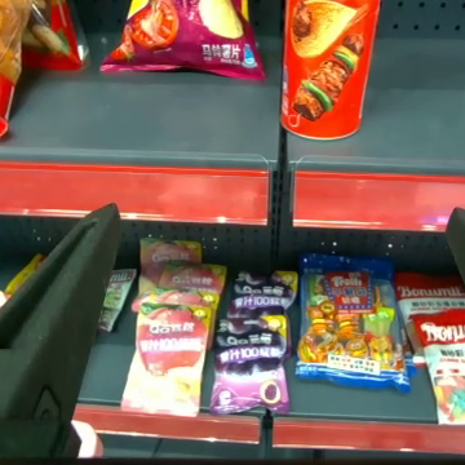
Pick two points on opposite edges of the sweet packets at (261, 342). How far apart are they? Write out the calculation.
Real span ≈ 11.4 cm
Edge pixels: (216, 339), (290, 345)
Apparent span = √((290 - 216)² + (345 - 339)²) = 74 px
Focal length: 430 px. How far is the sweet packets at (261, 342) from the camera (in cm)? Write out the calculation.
Distance from the camera = focal length · real span / apparent span = 430 · 11.4 / 74 = 66.2 cm
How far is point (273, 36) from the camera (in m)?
0.498
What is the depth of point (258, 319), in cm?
66.9
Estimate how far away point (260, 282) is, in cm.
72.4
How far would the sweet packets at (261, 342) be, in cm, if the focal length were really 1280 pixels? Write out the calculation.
Distance from the camera = focal length · real span / apparent span = 1280 · 11.4 / 74 = 197.2 cm
